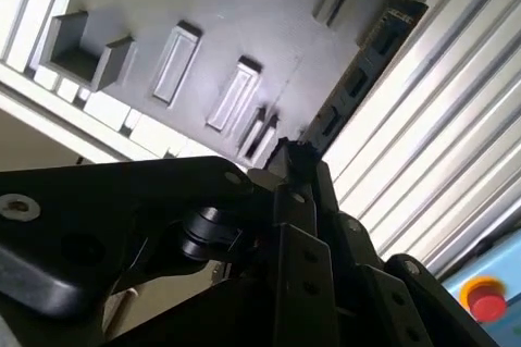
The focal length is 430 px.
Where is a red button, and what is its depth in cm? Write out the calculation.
Position in the image: (486, 299)
Endpoints: (480, 285), (493, 321)
Size in pixels = sqrt((493 - 480)**2 + (321 - 285)**2) = 38 px
Actual size ~ 3.0 cm
Depth = focal length * actual size / size in pixels = 430 * 3.0 / 38 = 33.9 cm
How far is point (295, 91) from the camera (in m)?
0.313
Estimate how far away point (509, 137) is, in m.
0.332
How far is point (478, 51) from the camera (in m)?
0.303
